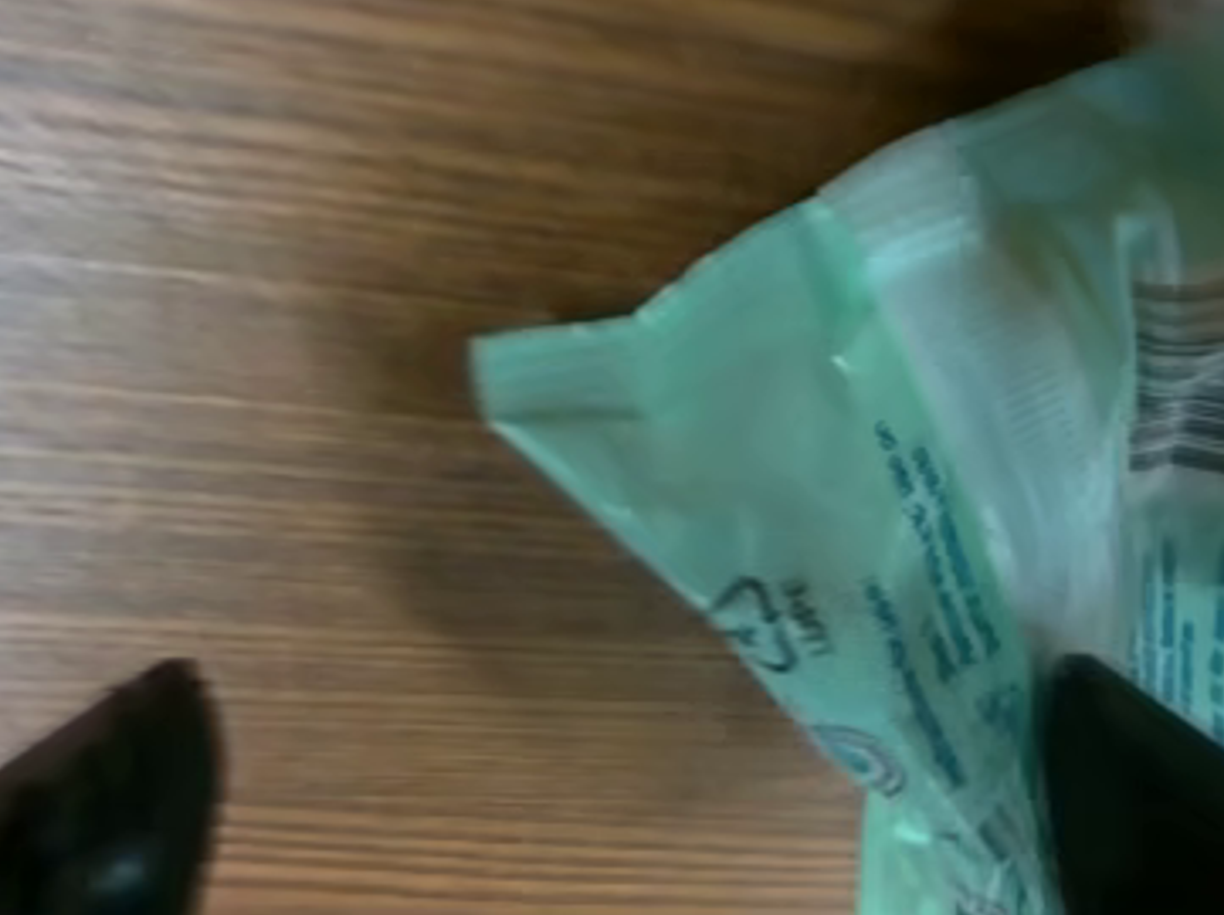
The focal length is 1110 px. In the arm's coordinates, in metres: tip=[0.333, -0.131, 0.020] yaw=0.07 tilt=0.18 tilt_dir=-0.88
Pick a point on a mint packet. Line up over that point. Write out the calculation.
Mint packet: pixel (995, 428)
Spot straight below the gripper: (596, 464)
Error right in the image: about 0.032 m
Error up in the image: about 0.025 m
Image right, in the arm's axes = (cos(yaw), sin(yaw)) = (cos(0.07), sin(0.07)) = (0.998, 0.070)
Image up, in the arm's axes = (-sin(yaw), cos(yaw)) = (-0.070, 0.998)
Move = error right * image right + error up * image up = 0.032 * (0.998, 0.070) + 0.025 * (-0.070, 0.998) = (0.030, 0.027) m
Target = tip + move = (0.333, -0.131) + (0.030, 0.027) = (0.363, -0.104) m
Distance to move = sqrt(0.030^2 + 0.027^2) = 0.040 m
Lined up before moving (within 0.02 m)? 0.040 >= 0.02, so no
